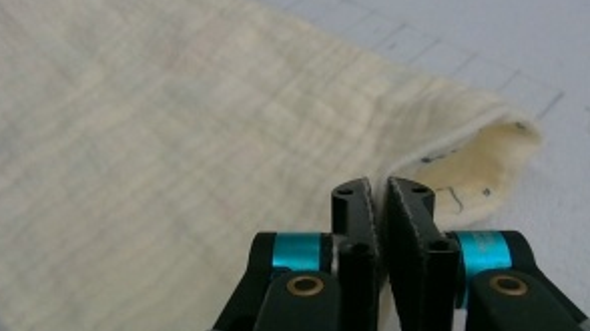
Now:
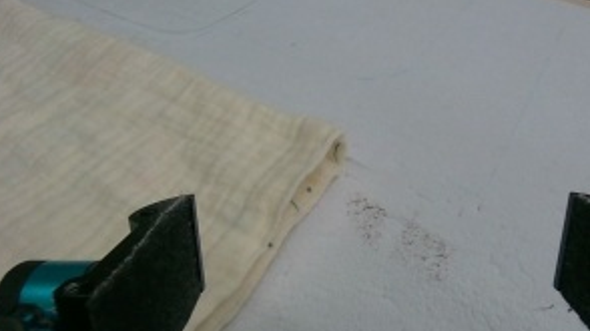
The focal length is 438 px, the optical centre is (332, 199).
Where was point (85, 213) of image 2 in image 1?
[276, 158]
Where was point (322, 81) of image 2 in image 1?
[542, 9]
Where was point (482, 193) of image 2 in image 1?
out of view
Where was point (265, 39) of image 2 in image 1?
out of view
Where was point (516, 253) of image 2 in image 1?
out of view
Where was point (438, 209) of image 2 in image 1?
out of view
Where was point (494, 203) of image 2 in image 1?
out of view
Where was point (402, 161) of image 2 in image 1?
out of view
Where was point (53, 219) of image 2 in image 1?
[244, 162]
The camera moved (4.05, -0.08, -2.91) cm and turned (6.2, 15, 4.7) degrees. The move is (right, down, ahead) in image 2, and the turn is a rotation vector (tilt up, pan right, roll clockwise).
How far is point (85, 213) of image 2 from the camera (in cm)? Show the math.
Match in image 1: (276, 158)
Lens distortion: small
Corrected for the turn = (276, 158) rotated by (-6.2, -15, -4.7) degrees = (151, 214)
Disparity in x = 151 − 85 = 66 px
Pixels from centre = 151 − 332 = -181 px
Depth = (focal length × move right − pixels from centre × move ahead) / disparity = (438 × 4.05 − (-181) × (-2.91)) / 66 = (1773.9 − 526.71) / 66 = 1247.19 / 66 = 18.9 cm
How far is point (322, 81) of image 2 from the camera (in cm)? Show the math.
Match in image 1: (542, 9)
Lens distortion: small
Corrected for the turn = (542, 9) rotated by (-6.2, -15, -4.7) degrees = (397, 65)
Disparity in x = 397 − 322 = 75 px
Pixels from centre = 397 − 332 = 65 px
Depth = (focal length × move right − pixels from centre × move ahead) / disparity = (438 × 4.05 − 65 × (-2.91)) / 75 = (1773.9 − (-189.15)) / 75 = 1963.05 / 75 = 26.2 cm
